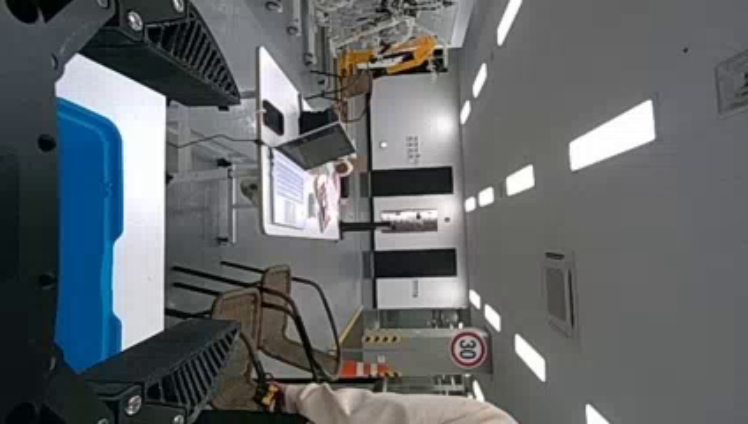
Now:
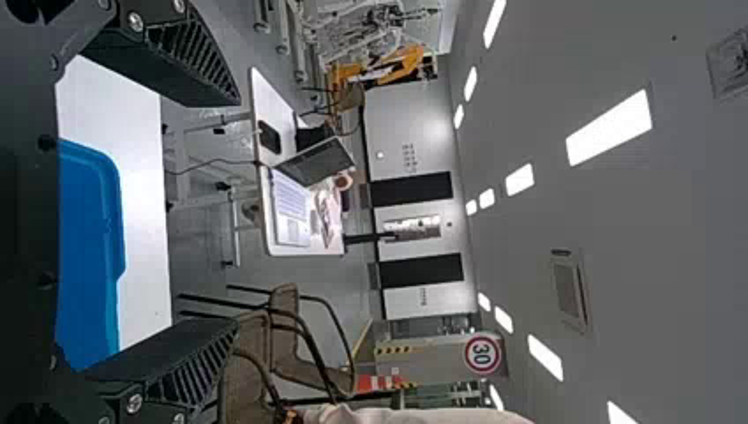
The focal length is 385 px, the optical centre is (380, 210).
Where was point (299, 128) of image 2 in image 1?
[303, 110]
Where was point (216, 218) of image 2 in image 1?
[214, 193]
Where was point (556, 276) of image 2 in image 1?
[547, 279]
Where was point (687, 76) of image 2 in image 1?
[694, 90]
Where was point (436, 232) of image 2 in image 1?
[433, 226]
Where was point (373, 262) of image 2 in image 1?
[368, 251]
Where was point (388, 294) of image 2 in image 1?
[381, 283]
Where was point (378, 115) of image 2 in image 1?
[384, 104]
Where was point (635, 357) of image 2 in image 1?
[617, 364]
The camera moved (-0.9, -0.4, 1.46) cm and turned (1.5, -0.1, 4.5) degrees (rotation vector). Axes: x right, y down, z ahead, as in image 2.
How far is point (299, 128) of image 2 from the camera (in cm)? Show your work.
Match in image 1: (303, 110)
Lens distortion: small
Corrected for the turn = (303, 110) rotated by (-1.5, 0.1, -4.5) degrees = (297, 127)
Parallax in x = 297 − 299 = -2 px, too small to triangulate
Depth by eye ≈ 162.4 cm
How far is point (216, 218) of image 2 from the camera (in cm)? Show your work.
Match in image 1: (214, 193)
Lens distortion: small
Corrected for the turn = (214, 193) rotated by (-1.5, 0.1, -4.5) degrees = (214, 216)
Parallax in x = 214 − 216 = -2 px, too small to triangulate
Depth by eye ≈ 223.0 cm
